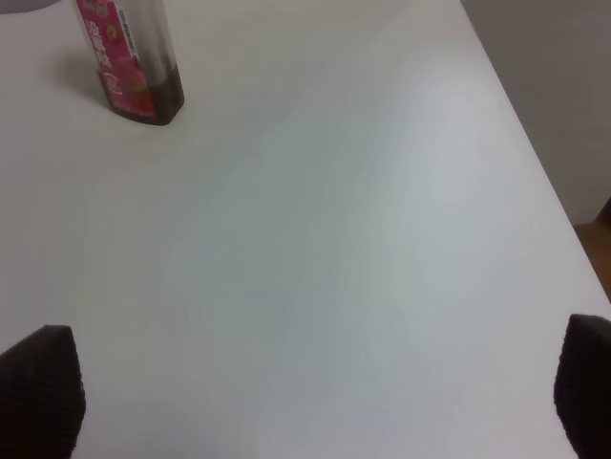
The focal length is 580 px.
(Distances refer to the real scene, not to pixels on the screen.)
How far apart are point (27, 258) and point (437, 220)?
0.885 ft

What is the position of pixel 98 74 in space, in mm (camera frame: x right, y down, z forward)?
(-158, -118, 444)

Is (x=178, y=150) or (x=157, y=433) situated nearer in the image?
(x=157, y=433)

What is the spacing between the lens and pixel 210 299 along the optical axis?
0.355 meters

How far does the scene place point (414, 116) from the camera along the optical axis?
475mm

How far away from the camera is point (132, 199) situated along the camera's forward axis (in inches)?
15.96

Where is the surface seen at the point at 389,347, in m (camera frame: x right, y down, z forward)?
(0.047, 0.069, 0.340)

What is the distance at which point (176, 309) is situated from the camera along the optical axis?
1.150 ft

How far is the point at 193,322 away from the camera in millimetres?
345

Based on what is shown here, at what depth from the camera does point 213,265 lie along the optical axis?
372mm

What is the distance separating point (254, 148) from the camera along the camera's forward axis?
1.453 ft

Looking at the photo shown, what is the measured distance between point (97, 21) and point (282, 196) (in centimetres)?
17.1

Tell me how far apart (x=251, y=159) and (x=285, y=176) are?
3.1cm

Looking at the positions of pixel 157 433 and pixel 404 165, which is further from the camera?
pixel 404 165

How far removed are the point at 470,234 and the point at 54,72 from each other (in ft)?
1.185

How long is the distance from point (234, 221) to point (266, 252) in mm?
35

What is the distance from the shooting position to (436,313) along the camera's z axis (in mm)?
357

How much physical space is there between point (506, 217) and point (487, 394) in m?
0.136

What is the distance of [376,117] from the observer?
1.550 feet

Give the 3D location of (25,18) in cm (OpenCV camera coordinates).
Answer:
(-26.3, -19.6, 54.6)
